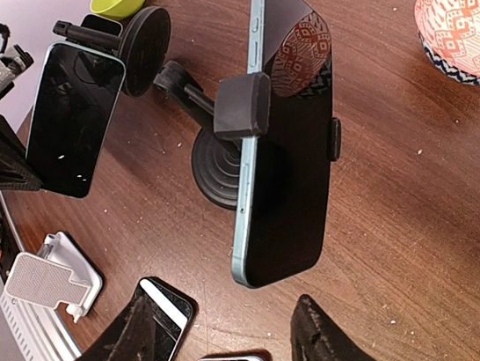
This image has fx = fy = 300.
(1) Making a two-panel strip of the dark phone at (82, 80) and the blue-edged phone at (283, 195) arranged as they are in the photo, which panel goes on the left, the dark phone at (82, 80) or the blue-edged phone at (283, 195)?
Solution: the dark phone
(2) If this photo were mirrored horizontally, which would appear on the right, the blue-edged phone at (283, 195) or the dark phone at (82, 80)?
Solution: the dark phone
(3) With +z pointing forward from the camera, does the blue-edged phone at (283, 195) have the lesser z coordinate compared with the dark phone at (82, 80)?
Solution: yes
